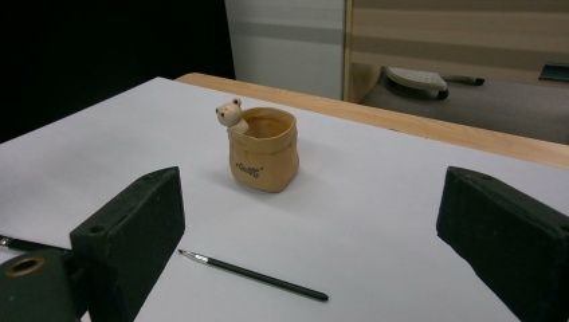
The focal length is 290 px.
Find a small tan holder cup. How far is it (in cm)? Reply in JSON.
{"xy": [263, 153], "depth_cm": 30.9}
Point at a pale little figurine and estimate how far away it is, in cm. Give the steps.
Pixel: (230, 113)
Opposite edges: (227, 103), (235, 130)
Size in the image = sqrt((235 - 227)^2 + (130 - 103)^2) = 28 px
Real size: about 2.9 cm
Distance = focal length * real size / size in the image = 290 * 2.9 / 28 = 30.0 cm
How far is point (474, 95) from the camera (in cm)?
179.1
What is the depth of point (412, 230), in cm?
28.5
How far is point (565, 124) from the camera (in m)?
1.48
